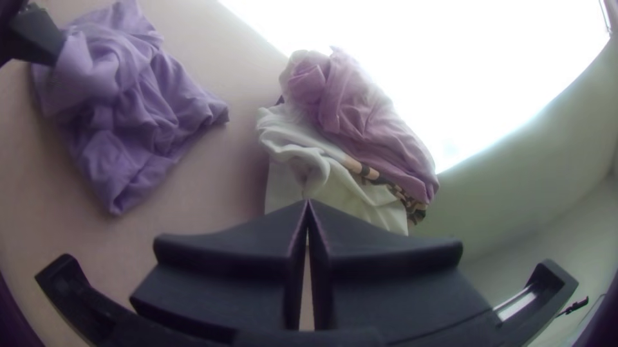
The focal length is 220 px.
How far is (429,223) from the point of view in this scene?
0.91 meters

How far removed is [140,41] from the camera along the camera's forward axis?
0.661 ft

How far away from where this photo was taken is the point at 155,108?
18.9 centimetres

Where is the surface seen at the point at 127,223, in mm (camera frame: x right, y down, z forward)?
(-165, 70, 140)

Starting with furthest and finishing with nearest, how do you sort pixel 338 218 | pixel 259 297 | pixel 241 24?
pixel 241 24 > pixel 338 218 > pixel 259 297

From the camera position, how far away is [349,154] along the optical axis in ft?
0.94

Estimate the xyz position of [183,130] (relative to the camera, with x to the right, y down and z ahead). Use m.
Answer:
(-0.133, -0.018, 0.207)

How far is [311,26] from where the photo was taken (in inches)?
21.17

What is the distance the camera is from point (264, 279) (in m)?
0.04

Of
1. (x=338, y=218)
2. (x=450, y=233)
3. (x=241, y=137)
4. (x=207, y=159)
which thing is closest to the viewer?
(x=338, y=218)

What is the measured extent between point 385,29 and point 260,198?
0.53 metres

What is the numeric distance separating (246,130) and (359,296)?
284mm

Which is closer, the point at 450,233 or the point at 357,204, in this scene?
the point at 357,204

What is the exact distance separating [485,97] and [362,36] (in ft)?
1.43

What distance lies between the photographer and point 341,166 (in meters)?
0.26

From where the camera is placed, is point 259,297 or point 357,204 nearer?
point 259,297

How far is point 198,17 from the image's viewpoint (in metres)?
0.34

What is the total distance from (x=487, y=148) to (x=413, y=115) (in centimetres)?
33.5

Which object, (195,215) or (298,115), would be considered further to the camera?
(298,115)

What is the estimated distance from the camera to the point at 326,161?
23.4 centimetres

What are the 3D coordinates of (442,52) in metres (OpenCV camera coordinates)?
(0.374, -0.268, 0.499)

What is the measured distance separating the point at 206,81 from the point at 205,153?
11.7cm
